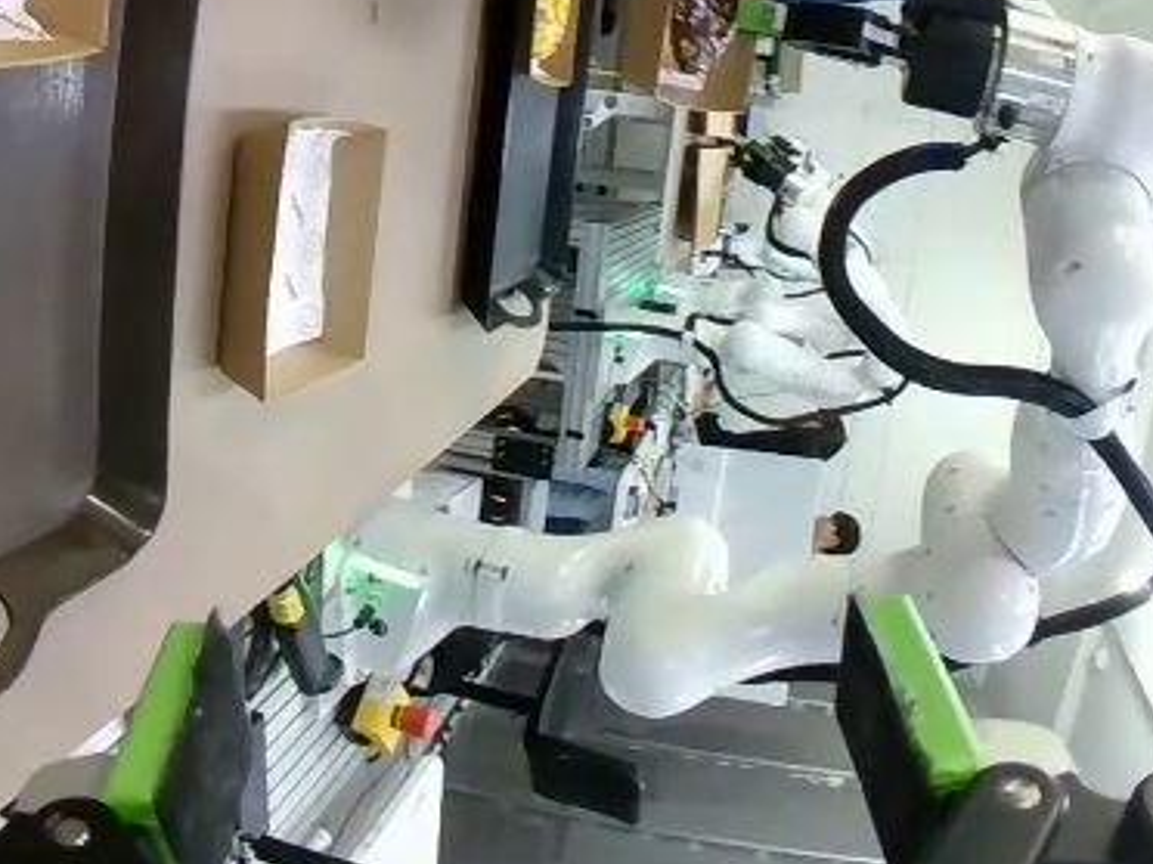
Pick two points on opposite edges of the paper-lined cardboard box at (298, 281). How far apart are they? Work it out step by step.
Physical size: about 15.6 cm
Endpoints: (288, 393), (314, 116)
Size in pixels = sqrt((314 - 288)^2 + (393 - 116)^2) = 278 px
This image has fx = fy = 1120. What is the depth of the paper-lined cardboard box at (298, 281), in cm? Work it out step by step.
Depth = focal length * physical size / size in pixels = 1120 * 15.6 / 278 = 62.8 cm
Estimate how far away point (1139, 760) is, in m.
3.16
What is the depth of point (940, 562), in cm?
76.2
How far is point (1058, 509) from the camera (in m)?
0.70
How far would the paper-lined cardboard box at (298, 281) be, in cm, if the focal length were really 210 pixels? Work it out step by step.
Depth = focal length * physical size / size in pixels = 210 * 15.6 / 278 = 11.8 cm
